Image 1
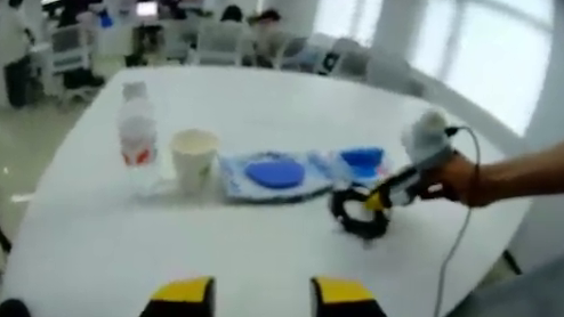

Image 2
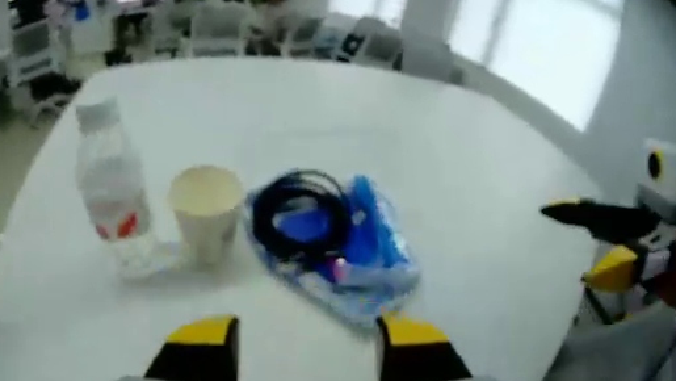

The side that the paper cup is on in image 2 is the left.
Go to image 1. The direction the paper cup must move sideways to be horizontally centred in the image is right.
